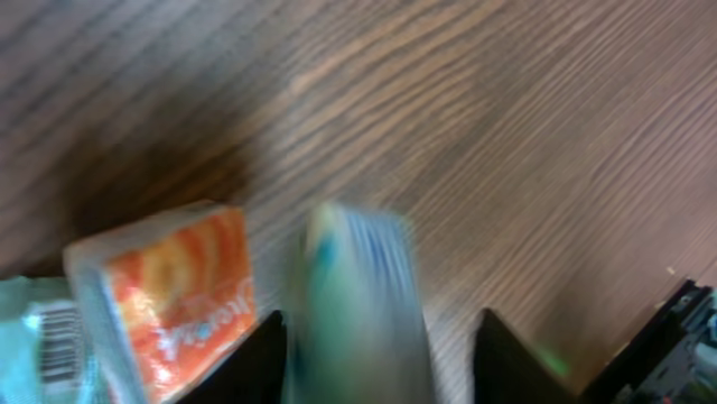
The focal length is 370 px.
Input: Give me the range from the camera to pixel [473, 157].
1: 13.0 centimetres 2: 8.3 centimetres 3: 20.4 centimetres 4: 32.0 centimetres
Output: 3
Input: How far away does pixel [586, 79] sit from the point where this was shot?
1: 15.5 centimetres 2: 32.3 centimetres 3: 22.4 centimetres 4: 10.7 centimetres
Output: 3
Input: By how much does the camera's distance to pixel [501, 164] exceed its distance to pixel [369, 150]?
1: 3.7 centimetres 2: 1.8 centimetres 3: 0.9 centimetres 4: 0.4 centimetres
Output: 1
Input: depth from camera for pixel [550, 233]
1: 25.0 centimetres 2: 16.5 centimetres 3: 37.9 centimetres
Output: 1
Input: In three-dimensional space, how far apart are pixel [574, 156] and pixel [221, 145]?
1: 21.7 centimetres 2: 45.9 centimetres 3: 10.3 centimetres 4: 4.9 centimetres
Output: 1
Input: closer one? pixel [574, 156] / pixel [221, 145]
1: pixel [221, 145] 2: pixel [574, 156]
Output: 1
